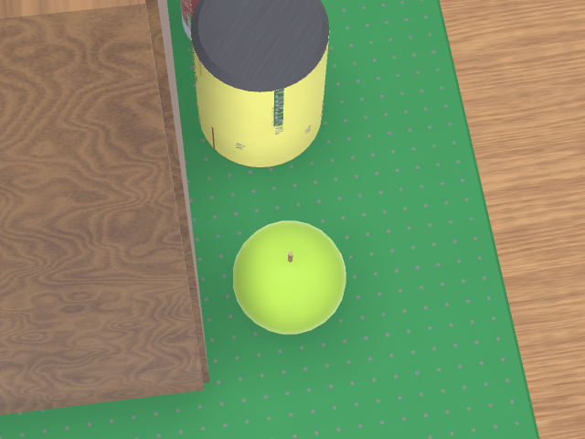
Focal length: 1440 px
measured distance pixel (327, 72) to the can located at (260, 77)	5 in
camera range to pixel (297, 292)	30 in
farther object (the can located at (260, 77) | pixel (327, 72))	Pixel (327, 72)
pixel (162, 221) distance from pixel (225, 104)	9 in
pixel (225, 104) distance from viewpoint	31 in
pixel (162, 221) camera range	22 in
depth of pixel (239, 286)	31 in
